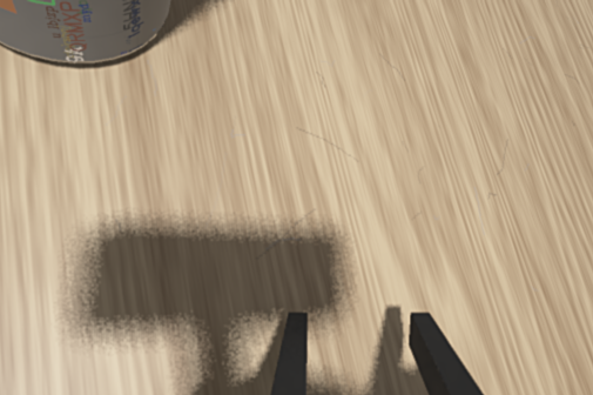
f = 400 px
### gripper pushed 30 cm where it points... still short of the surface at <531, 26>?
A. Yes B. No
B.

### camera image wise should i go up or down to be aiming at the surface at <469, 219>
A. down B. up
B.

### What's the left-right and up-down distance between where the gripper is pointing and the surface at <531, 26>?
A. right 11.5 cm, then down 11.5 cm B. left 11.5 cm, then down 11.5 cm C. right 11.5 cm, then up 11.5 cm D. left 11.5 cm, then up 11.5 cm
C.

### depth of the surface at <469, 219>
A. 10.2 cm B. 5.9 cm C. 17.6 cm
C.

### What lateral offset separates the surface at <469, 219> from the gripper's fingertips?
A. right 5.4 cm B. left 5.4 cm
A.

